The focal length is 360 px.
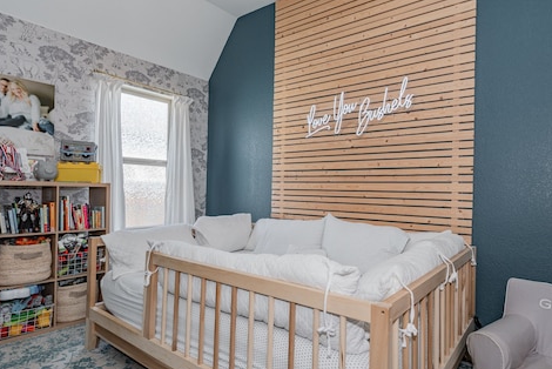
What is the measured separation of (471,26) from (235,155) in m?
2.64

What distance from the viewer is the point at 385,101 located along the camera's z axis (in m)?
2.91

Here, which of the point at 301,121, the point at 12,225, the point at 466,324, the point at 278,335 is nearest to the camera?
the point at 278,335

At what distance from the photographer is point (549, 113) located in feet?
7.14

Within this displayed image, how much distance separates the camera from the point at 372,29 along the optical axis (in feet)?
9.88

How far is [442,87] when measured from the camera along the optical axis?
2.60 m

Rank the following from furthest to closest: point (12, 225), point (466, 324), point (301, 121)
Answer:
point (301, 121) > point (12, 225) > point (466, 324)

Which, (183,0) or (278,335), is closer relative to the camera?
(278,335)

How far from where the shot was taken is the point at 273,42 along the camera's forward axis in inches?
150

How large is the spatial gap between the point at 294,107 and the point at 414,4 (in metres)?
1.38

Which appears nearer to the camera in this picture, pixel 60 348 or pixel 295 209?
pixel 60 348

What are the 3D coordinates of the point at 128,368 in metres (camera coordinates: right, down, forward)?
(-0.90, 1.13, 2.24)

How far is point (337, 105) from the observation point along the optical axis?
10.6 ft

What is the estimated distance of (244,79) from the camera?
162 inches

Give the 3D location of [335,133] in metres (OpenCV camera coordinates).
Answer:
(0.55, -0.47, 3.23)

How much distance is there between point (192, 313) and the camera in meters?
1.80

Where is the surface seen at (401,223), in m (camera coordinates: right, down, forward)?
(1.00, 0.31, 2.80)

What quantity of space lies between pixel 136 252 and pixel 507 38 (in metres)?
2.92

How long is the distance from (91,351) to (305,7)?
3.43 m

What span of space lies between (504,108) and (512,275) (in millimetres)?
1126

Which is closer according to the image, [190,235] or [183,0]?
[190,235]

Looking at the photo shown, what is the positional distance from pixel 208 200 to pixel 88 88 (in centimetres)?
178

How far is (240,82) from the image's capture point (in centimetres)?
417
